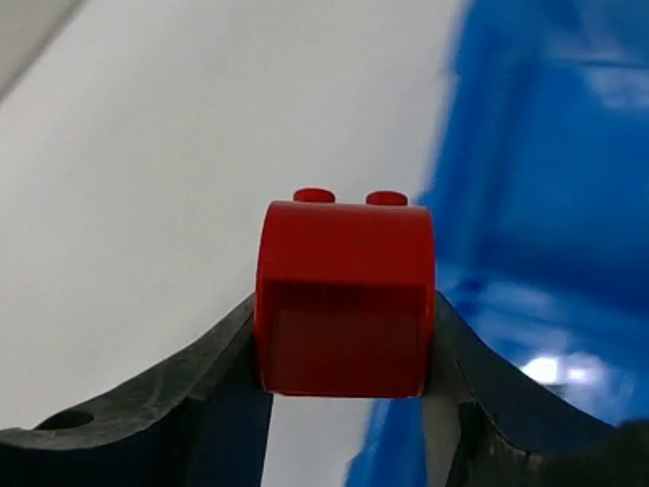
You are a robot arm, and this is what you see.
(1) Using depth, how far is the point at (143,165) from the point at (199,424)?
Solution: The Euclidean distance from the point at (143,165) to the point at (199,424) measures 51.7 centimeters.
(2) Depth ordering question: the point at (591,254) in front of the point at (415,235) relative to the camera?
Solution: No
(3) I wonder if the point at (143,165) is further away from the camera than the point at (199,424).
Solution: Yes
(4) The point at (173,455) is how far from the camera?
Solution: The camera sees the point at (173,455) at a depth of 7.4 centimeters.
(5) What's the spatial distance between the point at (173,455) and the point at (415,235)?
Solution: Between the point at (173,455) and the point at (415,235), the distance is 6.6 centimeters.
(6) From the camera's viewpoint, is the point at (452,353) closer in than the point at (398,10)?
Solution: Yes
